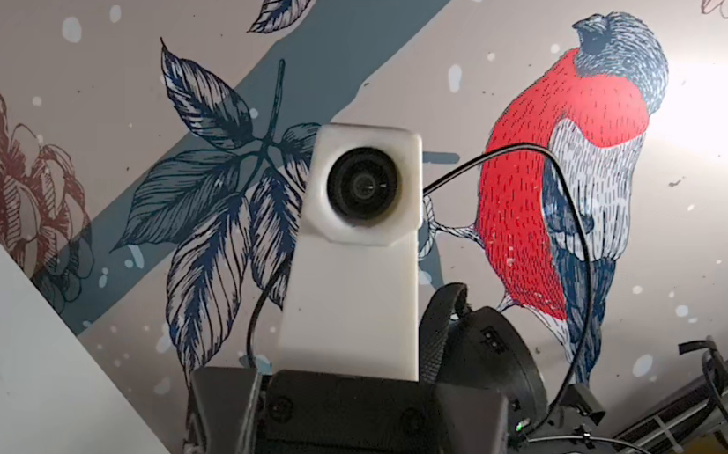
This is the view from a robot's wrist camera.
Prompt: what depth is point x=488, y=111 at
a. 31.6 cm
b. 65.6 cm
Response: b

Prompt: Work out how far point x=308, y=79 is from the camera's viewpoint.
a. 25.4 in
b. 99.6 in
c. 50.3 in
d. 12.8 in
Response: a

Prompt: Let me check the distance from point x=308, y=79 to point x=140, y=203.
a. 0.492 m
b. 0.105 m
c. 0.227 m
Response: c

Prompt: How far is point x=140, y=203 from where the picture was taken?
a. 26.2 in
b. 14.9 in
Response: a

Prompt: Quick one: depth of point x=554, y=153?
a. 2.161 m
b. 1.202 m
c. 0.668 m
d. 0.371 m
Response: c

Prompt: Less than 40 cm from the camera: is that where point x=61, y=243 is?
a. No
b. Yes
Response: a

